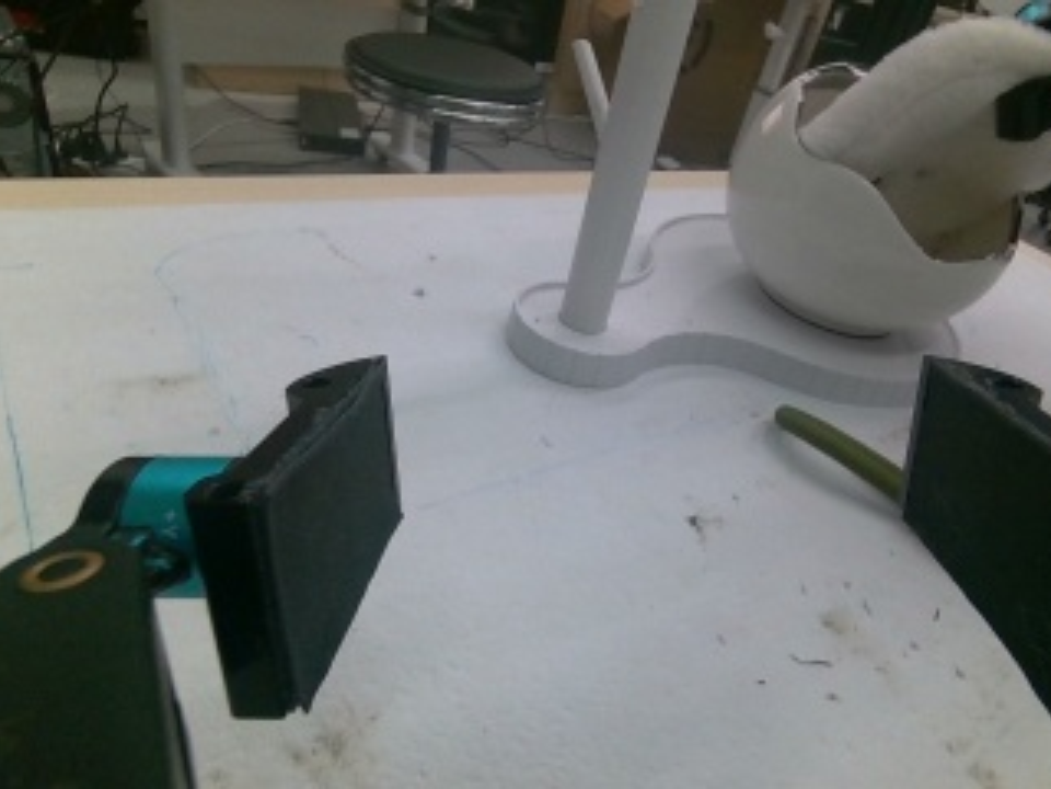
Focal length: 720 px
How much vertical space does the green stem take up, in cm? 1.6
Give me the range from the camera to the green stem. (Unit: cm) 26.0
